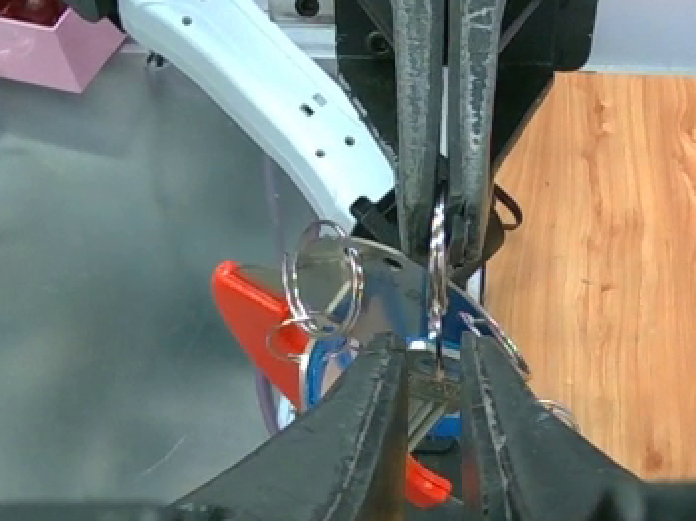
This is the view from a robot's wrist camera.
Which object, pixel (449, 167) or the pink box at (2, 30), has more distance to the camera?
pink box at (2, 30)
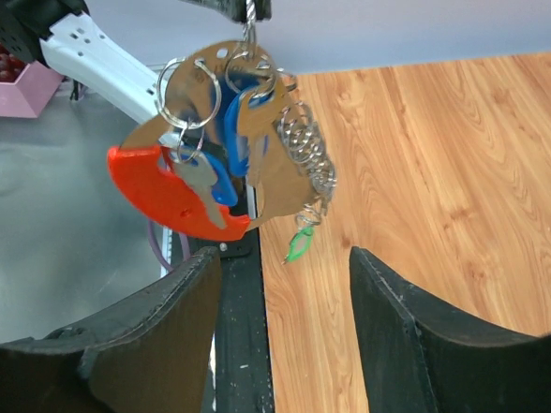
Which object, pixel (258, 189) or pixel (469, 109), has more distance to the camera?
pixel (469, 109)
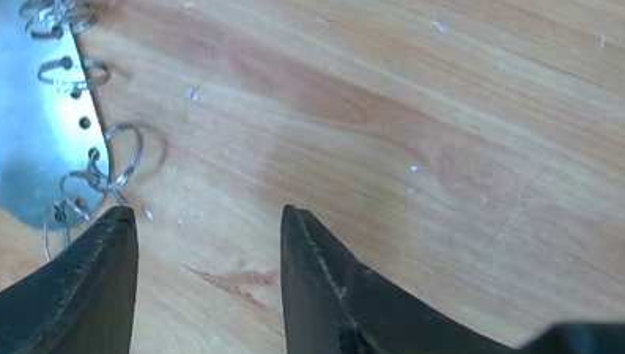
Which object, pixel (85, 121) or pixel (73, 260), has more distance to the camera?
pixel (85, 121)
